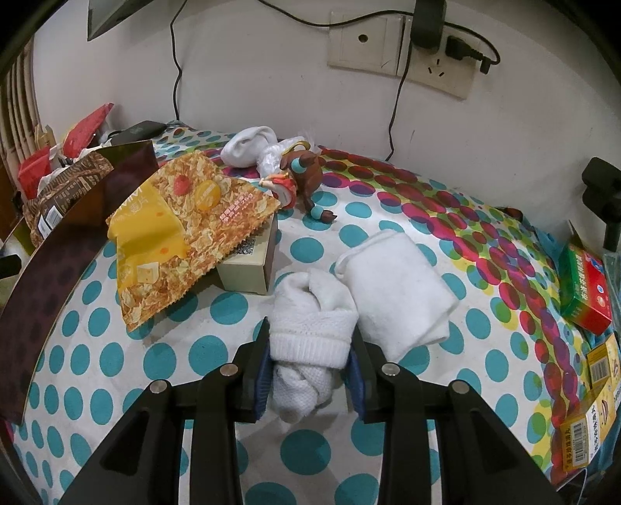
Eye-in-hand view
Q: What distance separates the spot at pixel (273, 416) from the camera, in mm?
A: 101 mm
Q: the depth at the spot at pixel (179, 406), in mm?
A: 61 mm
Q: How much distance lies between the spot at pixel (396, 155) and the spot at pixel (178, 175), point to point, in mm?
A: 255 mm
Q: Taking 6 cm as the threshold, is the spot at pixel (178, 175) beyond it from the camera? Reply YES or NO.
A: YES
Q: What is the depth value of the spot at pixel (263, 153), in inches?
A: 8.5 in
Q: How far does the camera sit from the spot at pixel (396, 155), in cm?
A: 27.3 cm
